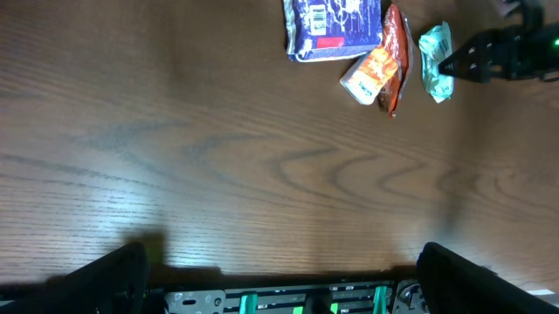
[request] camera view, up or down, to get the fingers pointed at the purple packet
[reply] up
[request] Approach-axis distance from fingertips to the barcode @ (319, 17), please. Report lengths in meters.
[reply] 0.307 m
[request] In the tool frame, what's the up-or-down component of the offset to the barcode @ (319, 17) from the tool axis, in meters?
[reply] up by 0.075 m
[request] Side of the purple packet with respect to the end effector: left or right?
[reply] right
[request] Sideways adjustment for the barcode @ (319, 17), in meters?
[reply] right by 0.046 m
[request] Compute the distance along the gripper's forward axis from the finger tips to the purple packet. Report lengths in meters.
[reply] 0.312 m
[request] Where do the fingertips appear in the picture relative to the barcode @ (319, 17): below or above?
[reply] below
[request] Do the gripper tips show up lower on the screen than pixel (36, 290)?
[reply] no
